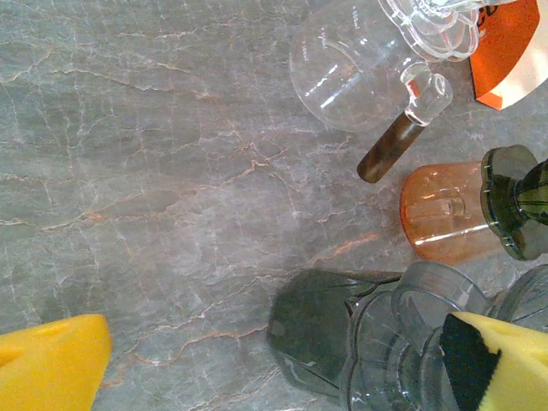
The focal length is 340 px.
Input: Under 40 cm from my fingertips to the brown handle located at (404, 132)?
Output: yes
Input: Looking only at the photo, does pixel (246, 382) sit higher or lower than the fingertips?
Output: lower
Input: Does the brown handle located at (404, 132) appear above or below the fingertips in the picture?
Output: above
